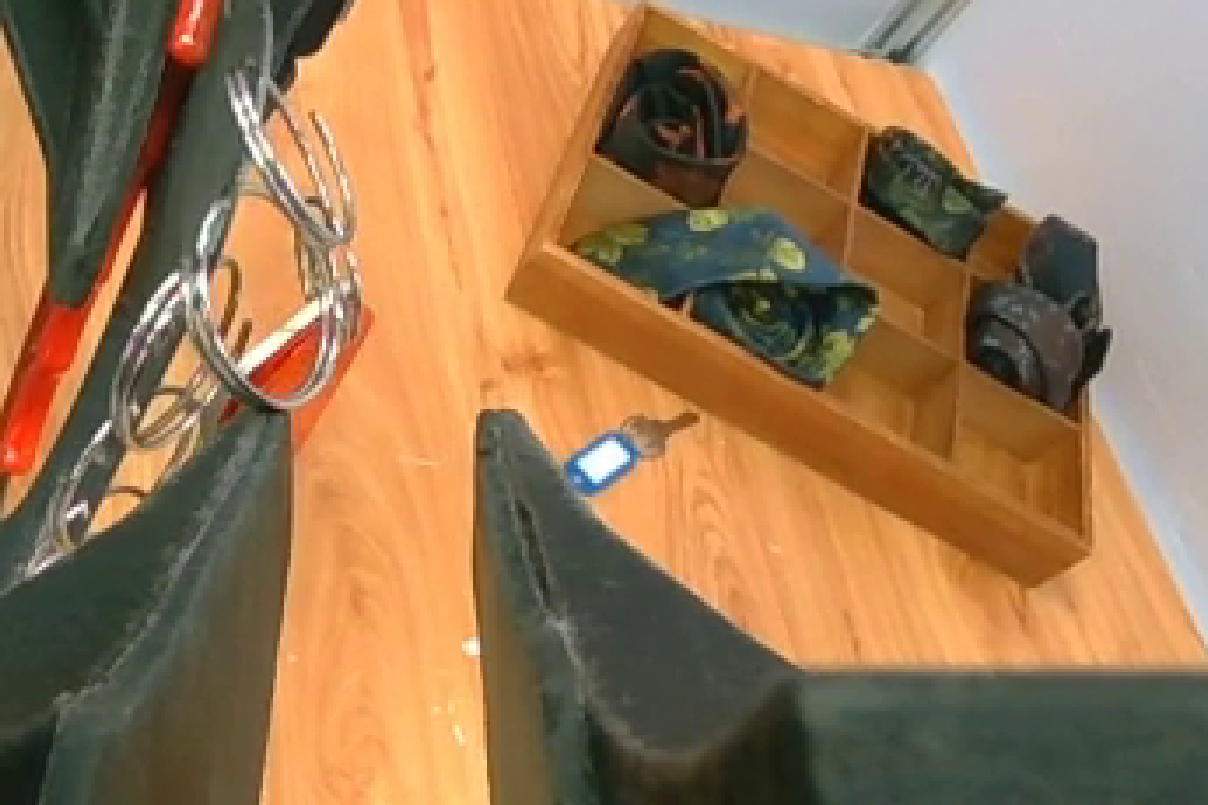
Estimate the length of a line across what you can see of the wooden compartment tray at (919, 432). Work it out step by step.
Actual span ≈ 35.4 cm
Edge pixels: (568, 147), (1089, 435)
Span in pixels = √((1089 - 568)² + (435 - 147)²) = 595 px
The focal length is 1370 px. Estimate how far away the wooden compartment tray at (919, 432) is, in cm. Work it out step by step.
Distance from the camera = focal length · actual span / span in pixels = 1370 · 35.4 / 595 = 81.5 cm
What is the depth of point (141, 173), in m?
0.19
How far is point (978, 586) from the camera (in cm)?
75.6
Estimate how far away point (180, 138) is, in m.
0.19
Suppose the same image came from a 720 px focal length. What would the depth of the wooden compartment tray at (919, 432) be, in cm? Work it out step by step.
Distance from the camera = focal length · actual span / span in pixels = 720 · 35.4 / 595 = 42.8 cm
